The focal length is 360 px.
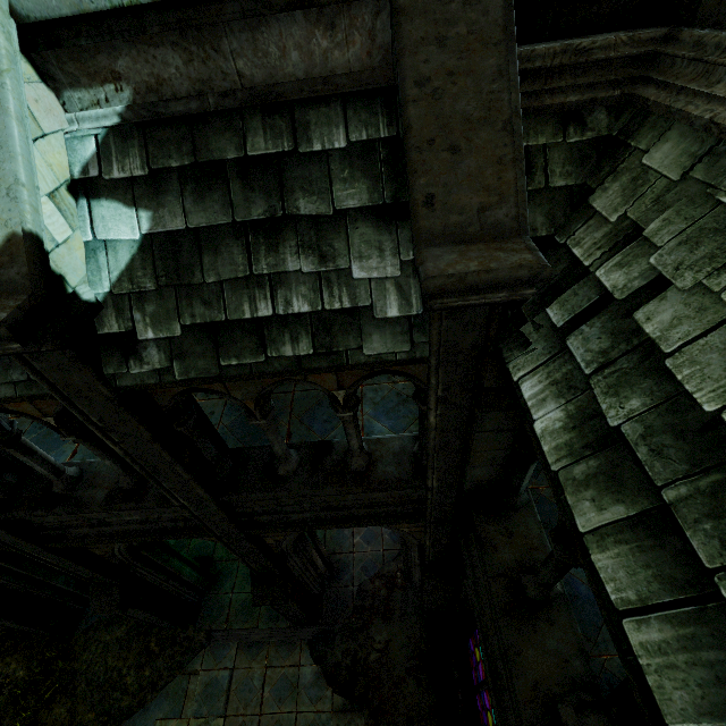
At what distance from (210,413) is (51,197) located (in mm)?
4918

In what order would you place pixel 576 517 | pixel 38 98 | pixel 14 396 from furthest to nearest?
1. pixel 14 396
2. pixel 38 98
3. pixel 576 517

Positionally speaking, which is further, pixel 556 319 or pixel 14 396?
pixel 14 396

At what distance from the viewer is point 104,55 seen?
8.95 feet

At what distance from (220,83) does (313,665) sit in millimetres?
10833

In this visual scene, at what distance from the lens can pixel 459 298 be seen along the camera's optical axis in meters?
2.13

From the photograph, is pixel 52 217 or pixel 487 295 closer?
pixel 487 295

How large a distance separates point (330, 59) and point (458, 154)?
57.4 inches

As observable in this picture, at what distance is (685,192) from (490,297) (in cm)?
126

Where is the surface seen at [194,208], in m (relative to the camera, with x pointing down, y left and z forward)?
(-1.25, 1.36, 2.94)

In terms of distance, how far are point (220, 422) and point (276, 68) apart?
18.8 feet

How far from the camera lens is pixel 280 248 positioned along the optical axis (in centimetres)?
293

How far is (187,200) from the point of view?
9.62 ft

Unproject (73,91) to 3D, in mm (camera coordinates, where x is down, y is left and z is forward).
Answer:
(-2153, 2297, 2877)

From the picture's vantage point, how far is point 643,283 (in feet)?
6.84

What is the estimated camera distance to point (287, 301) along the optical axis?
9.75 feet

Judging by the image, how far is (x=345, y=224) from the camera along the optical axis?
2.90 m

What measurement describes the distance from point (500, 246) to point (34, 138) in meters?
3.42

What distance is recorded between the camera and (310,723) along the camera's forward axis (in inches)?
308

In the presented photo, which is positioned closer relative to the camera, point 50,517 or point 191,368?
point 191,368

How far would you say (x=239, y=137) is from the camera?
9.39 feet

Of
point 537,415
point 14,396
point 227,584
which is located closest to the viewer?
point 537,415

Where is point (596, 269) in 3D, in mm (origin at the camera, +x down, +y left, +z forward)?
(-616, -1534, 2389)
